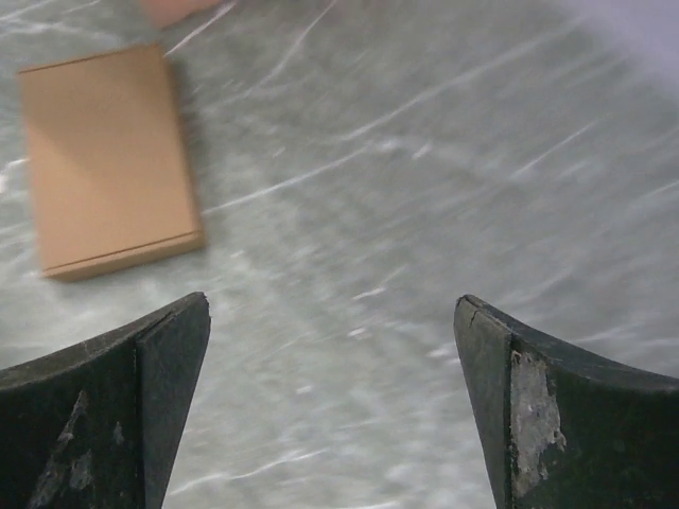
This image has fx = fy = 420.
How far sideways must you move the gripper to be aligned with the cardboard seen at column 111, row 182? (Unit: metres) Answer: left: 0.20 metres
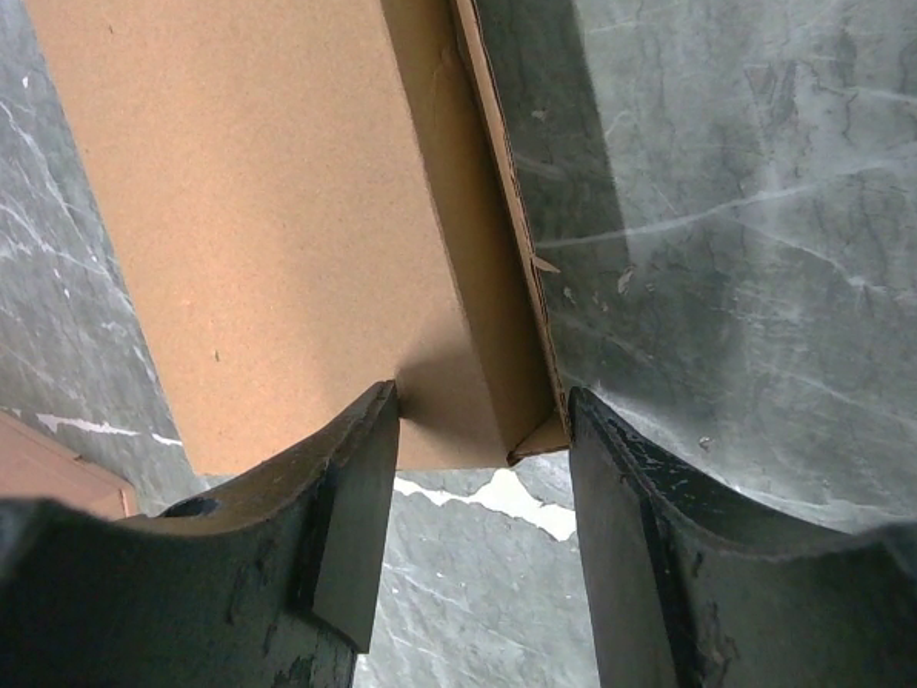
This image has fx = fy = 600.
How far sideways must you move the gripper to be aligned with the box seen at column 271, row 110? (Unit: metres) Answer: left: 0.06 metres
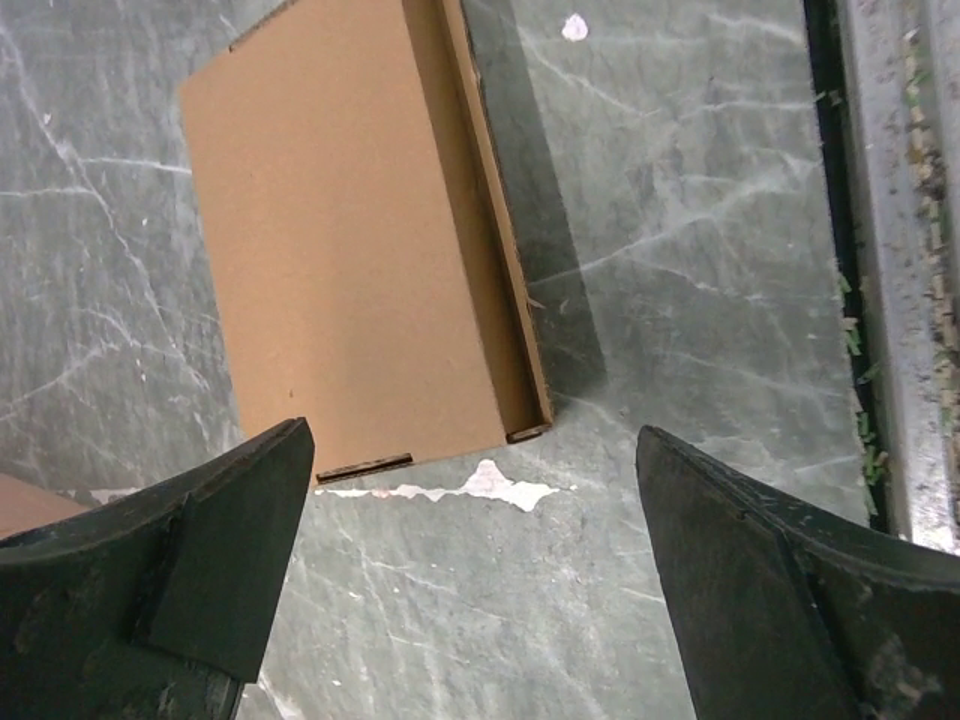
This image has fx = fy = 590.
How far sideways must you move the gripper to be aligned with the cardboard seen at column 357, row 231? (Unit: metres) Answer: left: 0.05 metres
